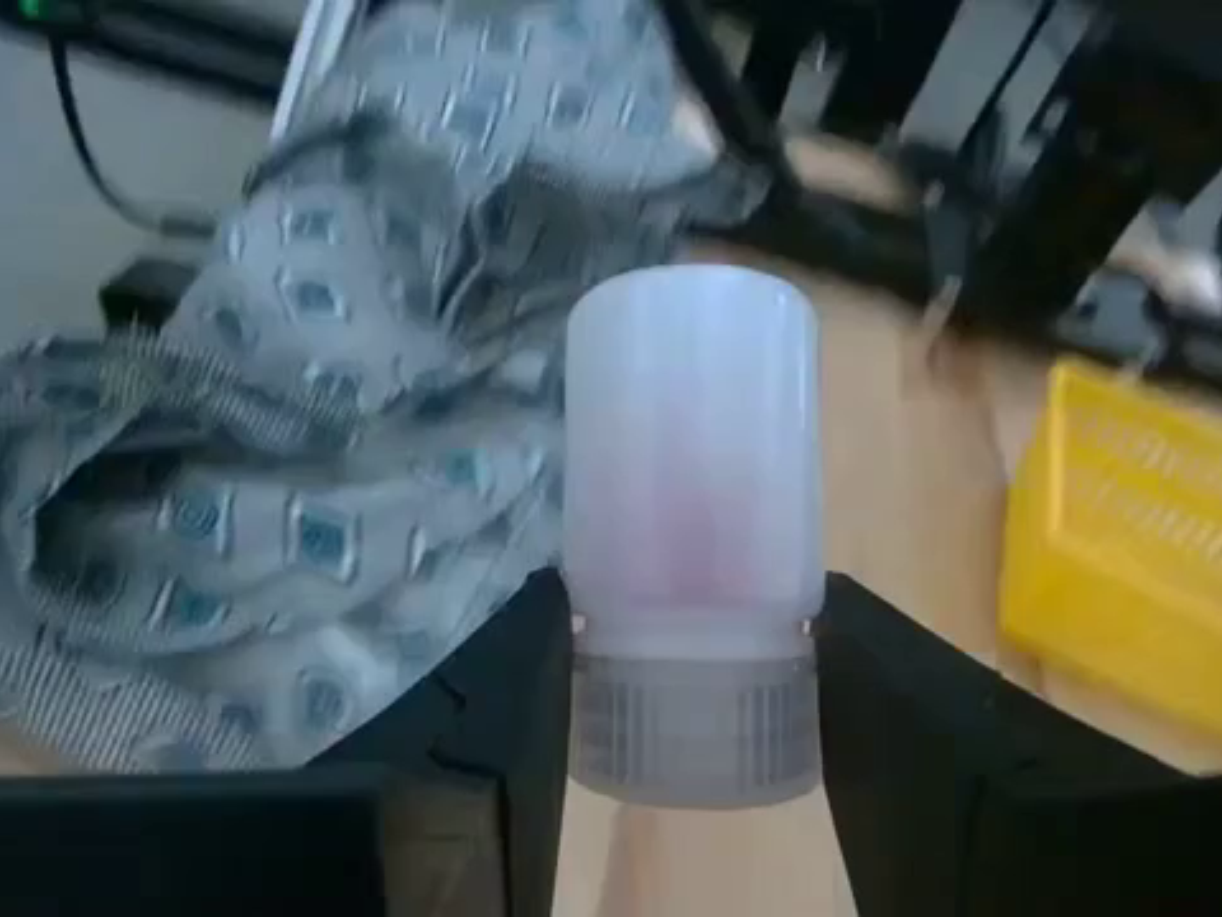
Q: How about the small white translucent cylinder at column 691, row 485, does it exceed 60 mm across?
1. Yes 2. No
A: 2.
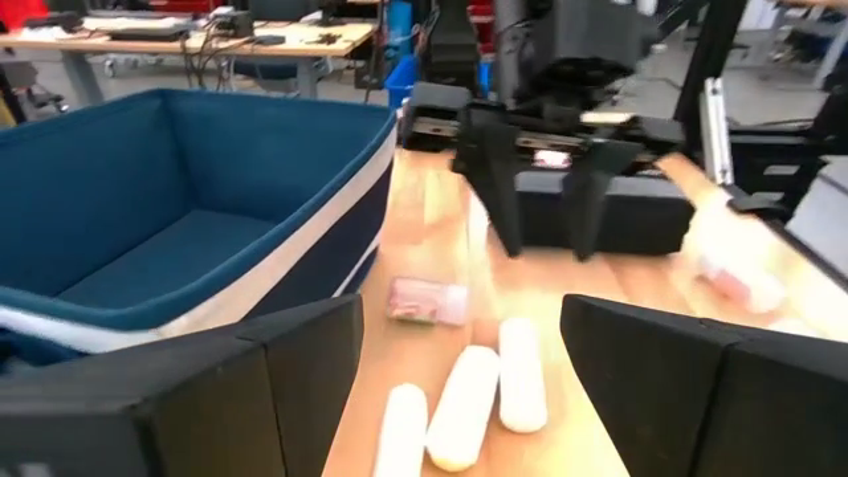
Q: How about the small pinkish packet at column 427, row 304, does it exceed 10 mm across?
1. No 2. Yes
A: 2.
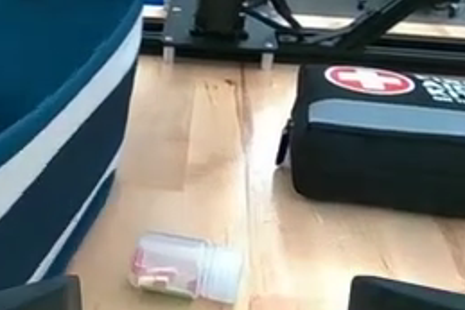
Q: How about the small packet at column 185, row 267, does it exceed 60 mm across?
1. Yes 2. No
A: 2.
